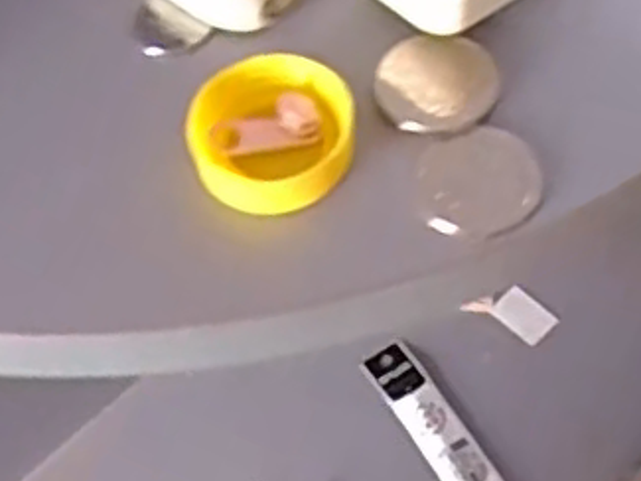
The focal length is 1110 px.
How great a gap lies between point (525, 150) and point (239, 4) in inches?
2.58

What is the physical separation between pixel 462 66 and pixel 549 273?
0.507 meters

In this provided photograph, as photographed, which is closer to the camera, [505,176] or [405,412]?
[505,176]

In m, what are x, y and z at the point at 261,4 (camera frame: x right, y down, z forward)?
(-0.012, -0.048, 0.226)

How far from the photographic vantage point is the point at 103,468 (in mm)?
669

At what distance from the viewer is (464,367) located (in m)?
0.699

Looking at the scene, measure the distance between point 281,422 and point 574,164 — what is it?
1.605ft

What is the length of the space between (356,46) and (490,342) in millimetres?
497

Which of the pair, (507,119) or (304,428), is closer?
(507,119)

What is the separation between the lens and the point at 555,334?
0.697m

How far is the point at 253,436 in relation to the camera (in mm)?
673

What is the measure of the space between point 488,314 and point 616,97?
503mm

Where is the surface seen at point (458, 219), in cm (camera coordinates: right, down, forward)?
(2.6, -0.4, 20.8)

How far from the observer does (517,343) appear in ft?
2.298

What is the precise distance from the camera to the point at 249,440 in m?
0.672

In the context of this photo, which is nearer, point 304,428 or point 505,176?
point 505,176

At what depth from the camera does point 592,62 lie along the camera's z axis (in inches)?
8.75

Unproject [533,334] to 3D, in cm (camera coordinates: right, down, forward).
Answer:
(13.3, 5.8, 69.9)

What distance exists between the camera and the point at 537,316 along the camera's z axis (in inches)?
27.73

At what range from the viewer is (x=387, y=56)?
223mm

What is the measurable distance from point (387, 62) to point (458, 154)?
0.082 ft
